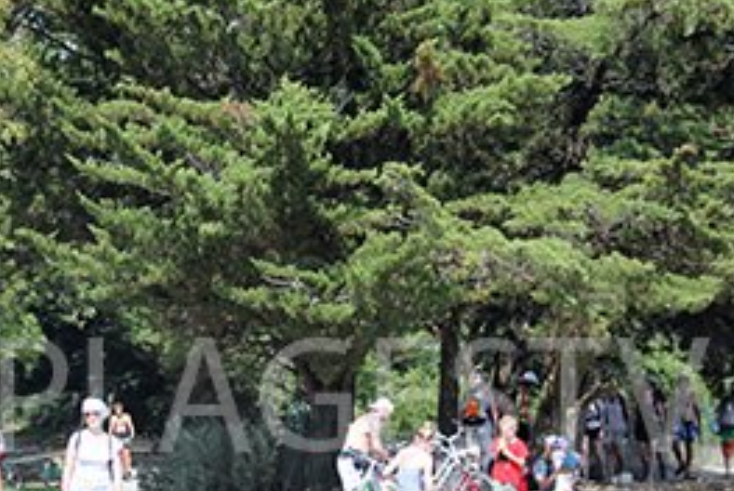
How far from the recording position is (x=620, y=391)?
31118mm

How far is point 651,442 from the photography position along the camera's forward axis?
31592 mm

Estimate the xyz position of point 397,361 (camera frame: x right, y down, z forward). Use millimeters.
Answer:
(735, 2776, 45066)

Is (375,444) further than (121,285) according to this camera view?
No

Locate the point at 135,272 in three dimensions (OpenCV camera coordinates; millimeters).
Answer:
(-3244, 370, 26278)

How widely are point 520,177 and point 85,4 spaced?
7109 mm

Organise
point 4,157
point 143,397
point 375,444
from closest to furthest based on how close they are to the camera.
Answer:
point 375,444, point 4,157, point 143,397

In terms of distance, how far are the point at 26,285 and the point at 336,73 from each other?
35.1 feet

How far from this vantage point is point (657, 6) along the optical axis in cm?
2557

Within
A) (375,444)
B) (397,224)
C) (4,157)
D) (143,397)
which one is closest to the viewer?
(375,444)

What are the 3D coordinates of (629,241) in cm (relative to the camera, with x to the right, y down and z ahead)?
(356, -5, 2572)

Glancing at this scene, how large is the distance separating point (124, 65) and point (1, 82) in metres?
1.90

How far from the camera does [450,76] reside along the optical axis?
25.8m

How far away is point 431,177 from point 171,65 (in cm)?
451

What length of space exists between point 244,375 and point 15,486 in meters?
10.2

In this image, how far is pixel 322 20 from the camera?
2638cm

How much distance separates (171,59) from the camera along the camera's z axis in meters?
27.6

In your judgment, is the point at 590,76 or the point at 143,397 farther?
the point at 143,397

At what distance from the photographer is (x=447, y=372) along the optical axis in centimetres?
2941

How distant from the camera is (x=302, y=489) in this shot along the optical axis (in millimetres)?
29892

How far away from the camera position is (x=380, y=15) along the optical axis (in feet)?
87.4

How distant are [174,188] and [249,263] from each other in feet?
5.25

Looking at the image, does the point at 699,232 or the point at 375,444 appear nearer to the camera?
the point at 375,444
